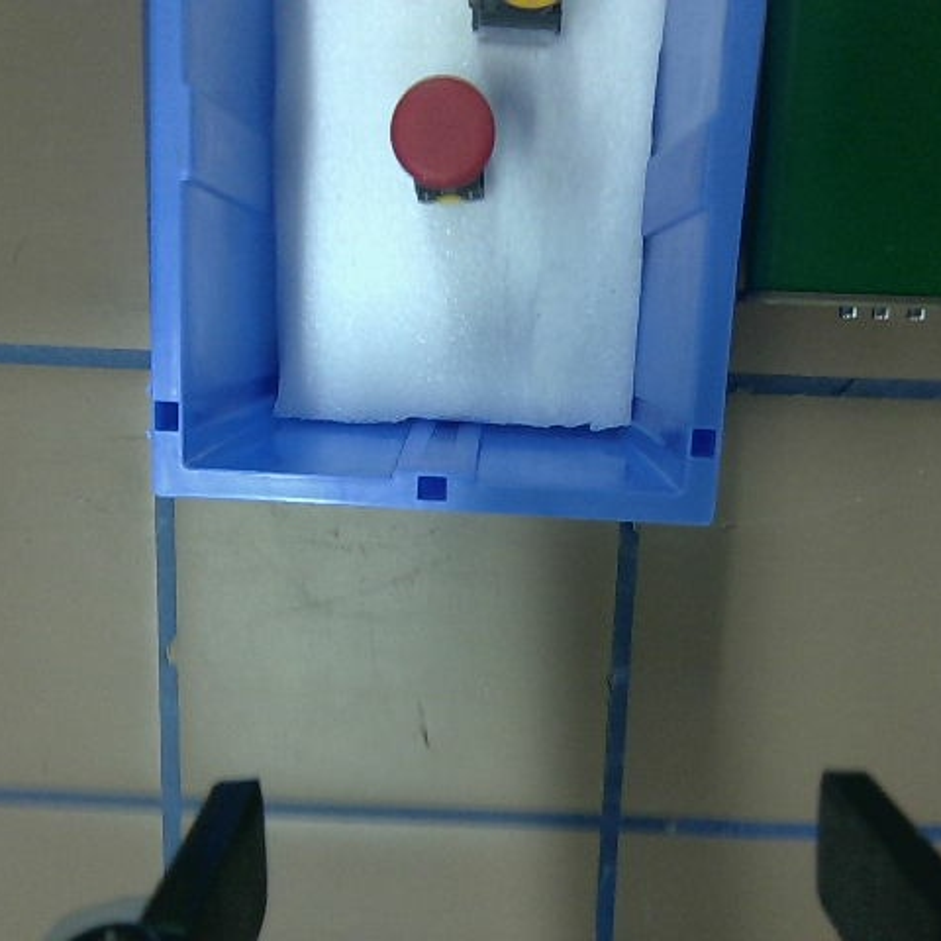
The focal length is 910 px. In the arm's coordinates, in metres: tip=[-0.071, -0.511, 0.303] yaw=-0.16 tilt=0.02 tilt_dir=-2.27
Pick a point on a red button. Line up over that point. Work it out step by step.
Red button: at (444, 118)
Going straight down, the gripper lands at: (498, 508)
Error right in the picture ≈ -0.019 m
Error up in the picture ≈ 0.163 m
Picture right, in the arm's axes = (cos(yaw), sin(yaw)) = (cos(-0.16), sin(-0.16)) = (0.987, -0.159)
Picture up, in the arm's axes = (-sin(yaw), cos(yaw)) = (0.159, 0.987)
Move = error right * picture right + error up * picture up = -0.019 * (0.987, -0.159) + 0.163 * (0.159, 0.987) = (0.007, 0.164) m
New position = tip + move = (-0.071, -0.511) + (0.007, 0.164) = (-0.064, -0.347) m
Distance to move = sqrt(0.007^2 + 0.164^2) = 0.164 m
Lined up to begin with (within 0.02 m)? 0.164 >= 0.02, so no
